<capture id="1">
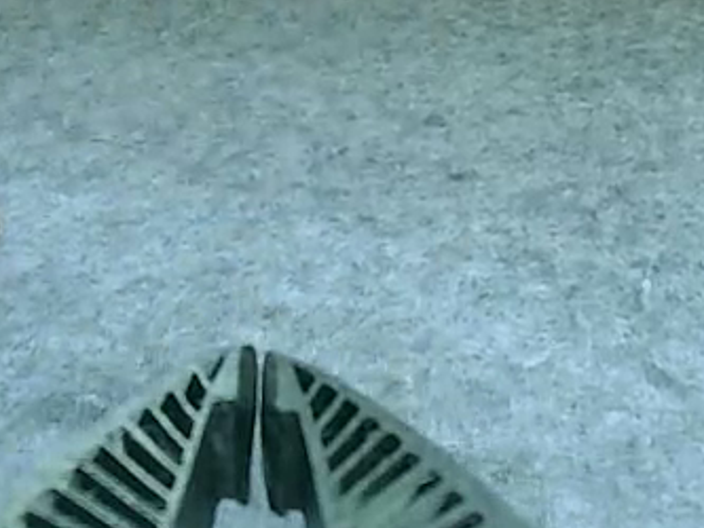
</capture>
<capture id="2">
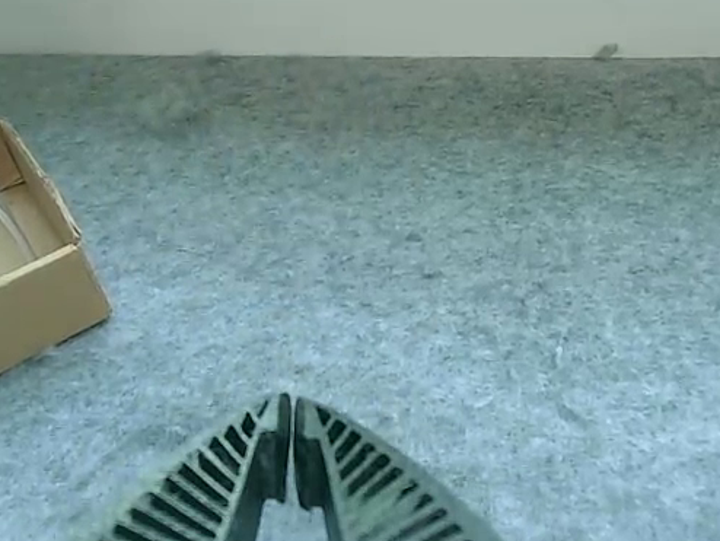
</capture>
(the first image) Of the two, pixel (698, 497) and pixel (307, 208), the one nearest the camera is pixel (698, 497).
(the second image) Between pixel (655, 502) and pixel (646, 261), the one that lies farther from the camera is pixel (646, 261).
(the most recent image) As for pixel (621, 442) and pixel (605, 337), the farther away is pixel (605, 337).
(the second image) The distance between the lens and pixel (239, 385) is 25 cm.
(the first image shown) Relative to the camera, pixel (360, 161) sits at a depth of 29 cm.
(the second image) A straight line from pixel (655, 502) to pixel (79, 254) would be 22 cm long.
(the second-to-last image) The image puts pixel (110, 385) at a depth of 25 cm.
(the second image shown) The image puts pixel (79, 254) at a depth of 26 cm.
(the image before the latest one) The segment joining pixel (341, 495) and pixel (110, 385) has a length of 16 cm.
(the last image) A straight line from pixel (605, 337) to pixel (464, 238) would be 8 cm long.
